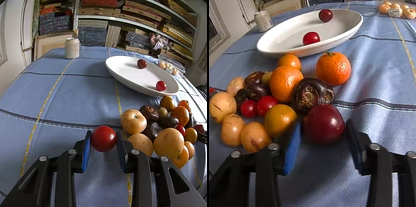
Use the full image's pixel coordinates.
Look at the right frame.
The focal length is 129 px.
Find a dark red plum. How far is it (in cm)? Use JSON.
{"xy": [323, 123], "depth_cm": 10.4}
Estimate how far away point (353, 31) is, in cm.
19.7
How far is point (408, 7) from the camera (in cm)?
28.4
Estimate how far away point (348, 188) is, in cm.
8.7
